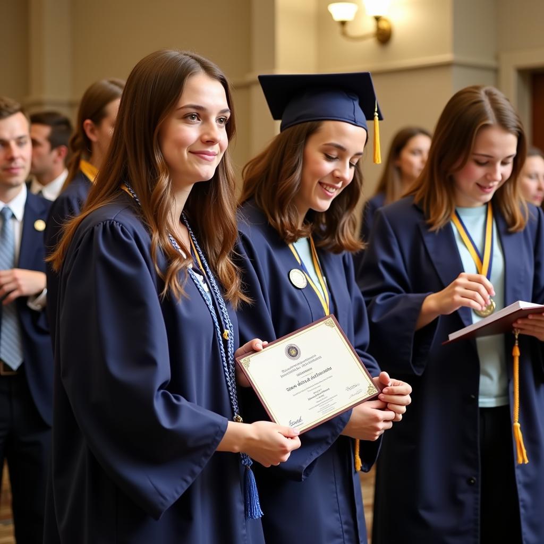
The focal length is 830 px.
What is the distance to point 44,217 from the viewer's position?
3.17m

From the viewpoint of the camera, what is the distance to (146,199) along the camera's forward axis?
1792 millimetres

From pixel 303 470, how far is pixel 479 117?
1294 mm

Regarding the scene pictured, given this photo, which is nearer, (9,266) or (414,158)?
(9,266)

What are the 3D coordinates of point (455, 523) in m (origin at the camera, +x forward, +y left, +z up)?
(2.63, -0.58, -0.80)

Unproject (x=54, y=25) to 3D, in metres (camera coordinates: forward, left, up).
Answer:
(8.95, 2.35, 2.67)

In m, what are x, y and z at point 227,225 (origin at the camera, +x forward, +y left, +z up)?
(2.02, 0.11, 0.11)

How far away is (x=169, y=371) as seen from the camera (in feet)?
5.55

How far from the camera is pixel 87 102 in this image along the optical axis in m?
3.25

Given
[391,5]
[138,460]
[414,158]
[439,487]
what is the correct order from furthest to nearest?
[391,5], [414,158], [439,487], [138,460]

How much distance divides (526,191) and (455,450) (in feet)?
8.89

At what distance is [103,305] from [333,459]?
94 centimetres

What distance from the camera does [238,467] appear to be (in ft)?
6.24

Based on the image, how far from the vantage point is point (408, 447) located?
2705 millimetres

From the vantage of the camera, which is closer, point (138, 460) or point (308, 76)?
point (138, 460)

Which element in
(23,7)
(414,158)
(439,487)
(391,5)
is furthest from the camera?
(23,7)

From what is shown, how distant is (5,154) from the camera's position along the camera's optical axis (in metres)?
3.15

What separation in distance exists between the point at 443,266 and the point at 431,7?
13.8 ft

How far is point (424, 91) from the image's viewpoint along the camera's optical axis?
6445 mm

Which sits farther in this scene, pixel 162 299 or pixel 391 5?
pixel 391 5

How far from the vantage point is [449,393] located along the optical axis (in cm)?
266

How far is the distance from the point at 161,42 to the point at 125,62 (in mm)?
598

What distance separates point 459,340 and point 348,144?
2.43ft
